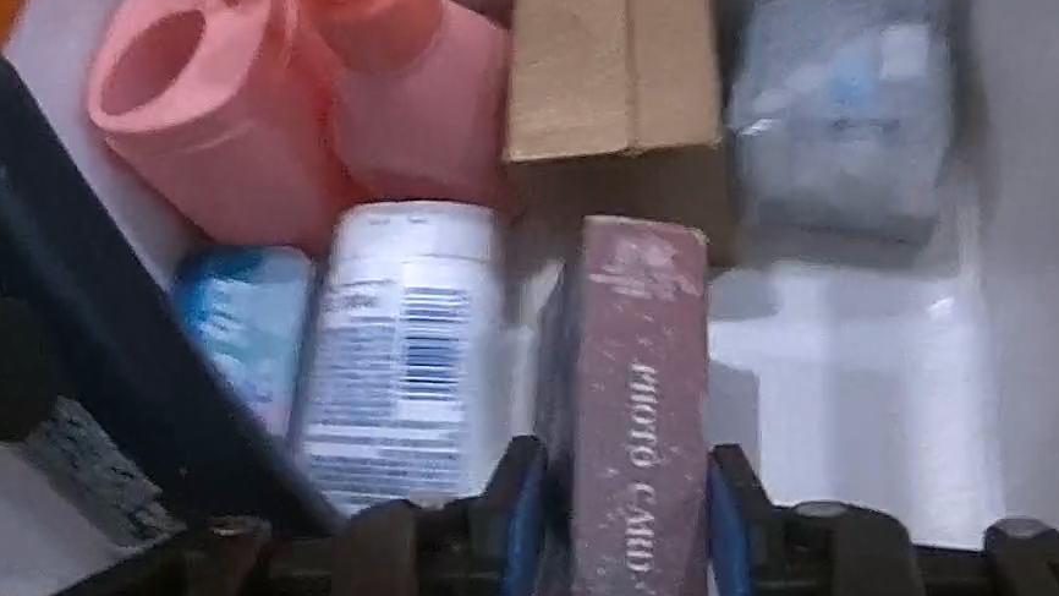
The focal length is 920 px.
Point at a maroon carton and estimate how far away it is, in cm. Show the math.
Position in the image: (631, 399)
Edges: (572, 454), (707, 454)
Apparent size = 707 - 572 = 135 px
Physical size ~ 1.9 cm
Depth = focal length * physical size / apparent size = 920 * 1.9 / 135 = 12.9 cm
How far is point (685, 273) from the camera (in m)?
0.140
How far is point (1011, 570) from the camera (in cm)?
8.5
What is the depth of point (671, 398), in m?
0.131
